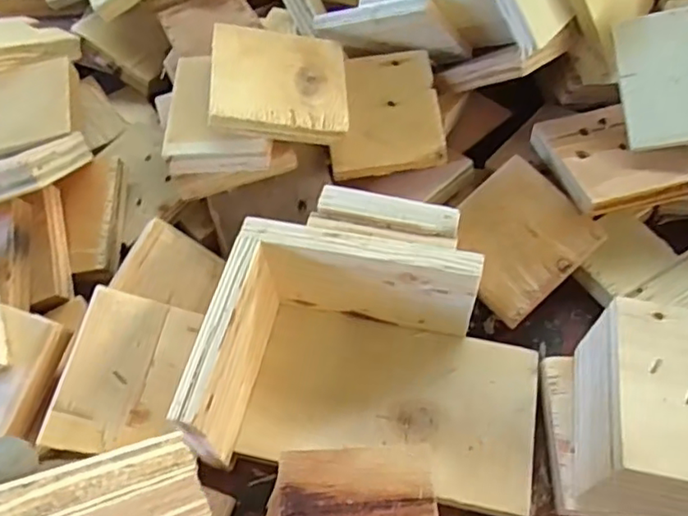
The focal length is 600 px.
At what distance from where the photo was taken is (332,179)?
43.9cm

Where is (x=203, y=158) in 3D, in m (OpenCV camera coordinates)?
(-0.093, -0.066, 0.394)

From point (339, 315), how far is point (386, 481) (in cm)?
11.8

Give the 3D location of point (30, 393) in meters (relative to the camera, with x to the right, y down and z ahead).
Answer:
(-0.175, 0.076, 0.335)

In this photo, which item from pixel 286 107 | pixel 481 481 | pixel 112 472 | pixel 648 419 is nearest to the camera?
pixel 112 472

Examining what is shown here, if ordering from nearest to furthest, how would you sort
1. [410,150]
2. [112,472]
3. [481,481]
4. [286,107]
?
[112,472]
[481,481]
[286,107]
[410,150]

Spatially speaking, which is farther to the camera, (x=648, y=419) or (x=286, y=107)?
(x=286, y=107)

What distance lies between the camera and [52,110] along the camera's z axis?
1.475 feet

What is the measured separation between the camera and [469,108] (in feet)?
1.692

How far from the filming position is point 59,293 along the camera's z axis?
0.389 meters

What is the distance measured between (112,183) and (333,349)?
0.644 ft

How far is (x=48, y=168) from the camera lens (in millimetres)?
377

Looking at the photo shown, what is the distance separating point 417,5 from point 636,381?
0.269 metres

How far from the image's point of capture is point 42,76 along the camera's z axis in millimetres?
470

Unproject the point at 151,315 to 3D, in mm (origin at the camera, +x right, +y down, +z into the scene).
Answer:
(-115, 35, 359)

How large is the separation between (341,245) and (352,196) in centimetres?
3.6

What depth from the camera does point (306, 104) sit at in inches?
15.44

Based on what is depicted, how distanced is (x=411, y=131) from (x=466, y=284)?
144 mm

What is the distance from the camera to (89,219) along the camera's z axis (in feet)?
1.392

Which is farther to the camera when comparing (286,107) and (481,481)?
(286,107)

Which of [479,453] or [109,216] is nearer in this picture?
[479,453]

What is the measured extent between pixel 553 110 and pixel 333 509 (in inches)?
13.70

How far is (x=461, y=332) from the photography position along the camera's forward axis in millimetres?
389
